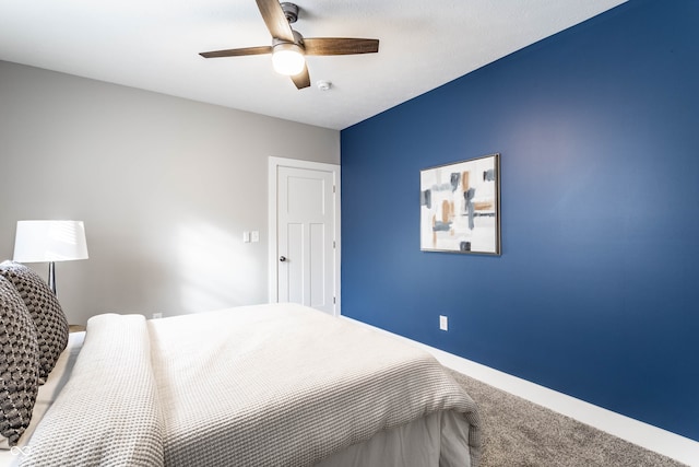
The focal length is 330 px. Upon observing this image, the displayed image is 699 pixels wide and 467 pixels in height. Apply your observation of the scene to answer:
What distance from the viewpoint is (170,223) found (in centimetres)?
311

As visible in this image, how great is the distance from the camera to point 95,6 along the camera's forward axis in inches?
74.4

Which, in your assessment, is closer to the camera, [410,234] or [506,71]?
[506,71]

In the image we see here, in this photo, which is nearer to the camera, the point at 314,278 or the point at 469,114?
the point at 469,114

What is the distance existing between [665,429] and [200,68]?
3.76 m

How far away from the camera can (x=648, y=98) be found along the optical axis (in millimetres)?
1804

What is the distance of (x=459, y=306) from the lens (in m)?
2.80

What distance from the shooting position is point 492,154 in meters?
2.54

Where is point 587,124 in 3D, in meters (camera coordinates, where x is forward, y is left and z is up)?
(2.04, -1.47, 0.67)

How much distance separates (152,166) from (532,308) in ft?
11.1

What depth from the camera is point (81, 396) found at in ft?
2.99

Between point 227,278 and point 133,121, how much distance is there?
166 cm

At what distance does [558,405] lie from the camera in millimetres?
2150

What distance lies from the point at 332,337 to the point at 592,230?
1.70 m

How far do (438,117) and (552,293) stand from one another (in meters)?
1.72

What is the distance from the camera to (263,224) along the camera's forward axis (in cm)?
364

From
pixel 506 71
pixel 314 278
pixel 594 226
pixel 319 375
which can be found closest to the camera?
pixel 319 375

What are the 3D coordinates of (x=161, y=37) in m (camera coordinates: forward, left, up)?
(2.19, 1.25, 1.29)

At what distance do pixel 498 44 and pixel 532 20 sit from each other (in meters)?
0.27

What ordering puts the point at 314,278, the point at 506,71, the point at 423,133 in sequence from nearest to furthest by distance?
the point at 506,71, the point at 423,133, the point at 314,278

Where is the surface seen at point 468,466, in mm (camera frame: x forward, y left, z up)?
(1420, -509, -999)

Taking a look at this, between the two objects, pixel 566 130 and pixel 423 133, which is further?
pixel 423 133

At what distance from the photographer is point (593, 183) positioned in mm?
2014
